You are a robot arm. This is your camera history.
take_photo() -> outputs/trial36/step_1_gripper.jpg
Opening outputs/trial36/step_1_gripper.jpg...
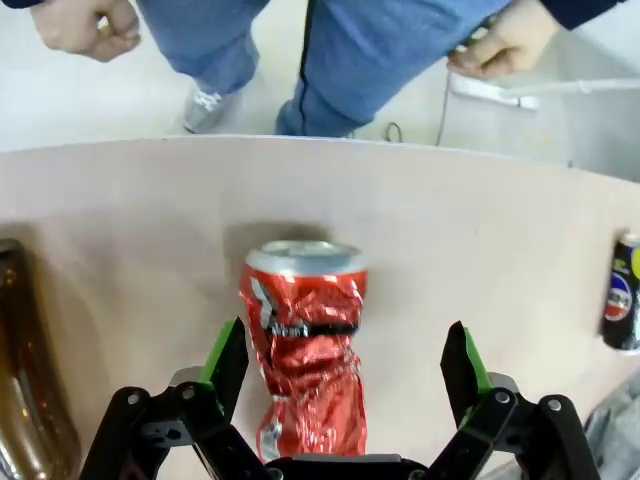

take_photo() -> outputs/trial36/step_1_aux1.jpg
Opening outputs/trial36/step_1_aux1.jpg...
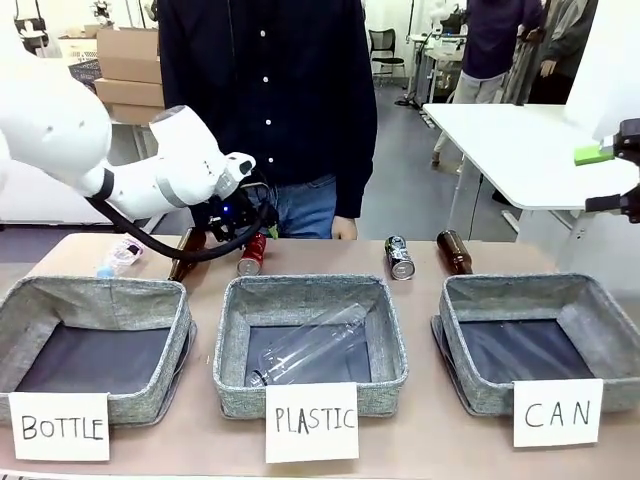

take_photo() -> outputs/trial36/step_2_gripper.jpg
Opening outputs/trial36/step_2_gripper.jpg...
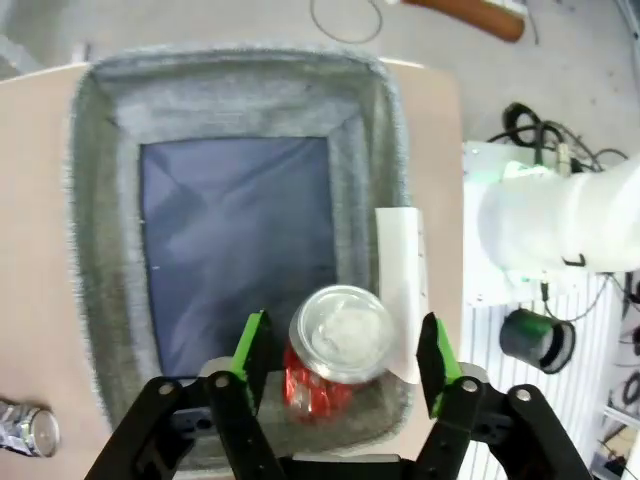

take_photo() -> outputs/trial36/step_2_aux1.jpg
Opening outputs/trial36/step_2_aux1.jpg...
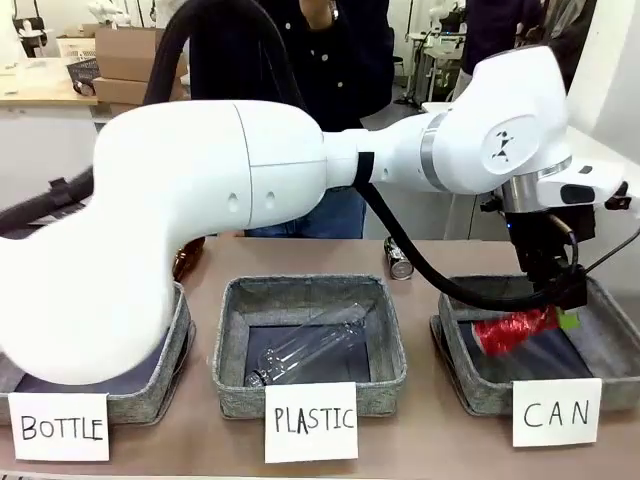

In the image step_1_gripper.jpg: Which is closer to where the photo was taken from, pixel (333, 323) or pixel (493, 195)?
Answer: Pixel (333, 323).
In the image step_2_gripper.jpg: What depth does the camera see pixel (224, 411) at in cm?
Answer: 9.3 cm.
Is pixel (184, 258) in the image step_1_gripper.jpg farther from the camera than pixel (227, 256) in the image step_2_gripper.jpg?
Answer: Nope.
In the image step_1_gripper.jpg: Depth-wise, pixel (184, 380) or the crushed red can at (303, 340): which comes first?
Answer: Pixel (184, 380).
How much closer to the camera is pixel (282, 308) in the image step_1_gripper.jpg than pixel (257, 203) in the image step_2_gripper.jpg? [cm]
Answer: 10.7 cm.
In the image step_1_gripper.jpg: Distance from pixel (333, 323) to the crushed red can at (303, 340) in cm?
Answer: 1.3 cm.
